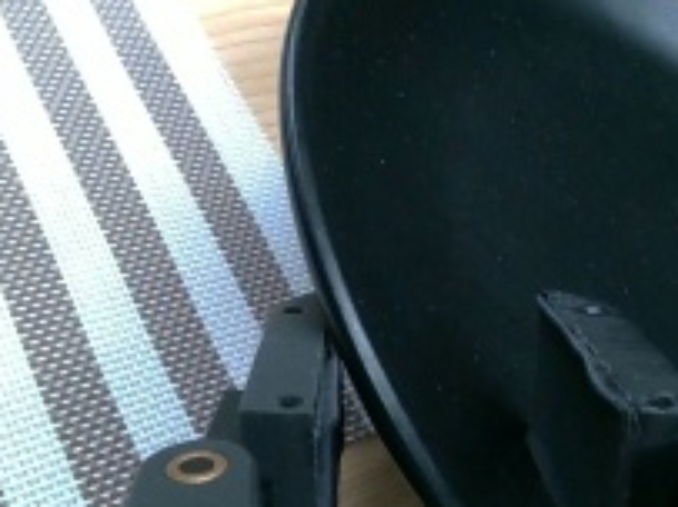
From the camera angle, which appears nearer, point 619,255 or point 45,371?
point 45,371

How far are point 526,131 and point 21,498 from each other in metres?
0.136

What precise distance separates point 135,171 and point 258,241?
0.106 feet

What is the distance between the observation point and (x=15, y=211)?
0.154 m

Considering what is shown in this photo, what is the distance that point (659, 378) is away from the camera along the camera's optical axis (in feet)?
0.244

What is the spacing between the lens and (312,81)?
0.114 m

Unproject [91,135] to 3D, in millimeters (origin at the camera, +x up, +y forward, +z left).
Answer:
(27, 172, 56)

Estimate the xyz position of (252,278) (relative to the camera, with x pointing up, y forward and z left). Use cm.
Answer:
(-0.6, 16.4, 1.9)

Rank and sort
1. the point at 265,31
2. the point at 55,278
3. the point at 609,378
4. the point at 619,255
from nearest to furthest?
the point at 609,378
the point at 55,278
the point at 619,255
the point at 265,31

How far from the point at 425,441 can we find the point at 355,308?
1.8cm

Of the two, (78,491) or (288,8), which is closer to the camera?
(78,491)

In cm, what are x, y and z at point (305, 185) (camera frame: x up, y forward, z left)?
(0.8, 9.2, 0.4)

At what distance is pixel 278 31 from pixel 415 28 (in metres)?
0.061

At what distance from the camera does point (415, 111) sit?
15.9 cm

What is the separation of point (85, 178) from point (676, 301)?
0.141 m

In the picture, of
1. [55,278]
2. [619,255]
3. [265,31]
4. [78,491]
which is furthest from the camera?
[265,31]

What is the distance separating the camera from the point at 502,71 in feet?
0.600

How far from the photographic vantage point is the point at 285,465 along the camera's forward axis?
0.074m

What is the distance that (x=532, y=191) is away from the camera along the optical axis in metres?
0.171

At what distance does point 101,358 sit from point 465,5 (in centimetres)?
11.9

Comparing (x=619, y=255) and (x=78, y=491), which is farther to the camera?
(x=619, y=255)

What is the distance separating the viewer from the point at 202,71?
0.197 metres

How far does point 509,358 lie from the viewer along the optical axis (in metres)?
0.130
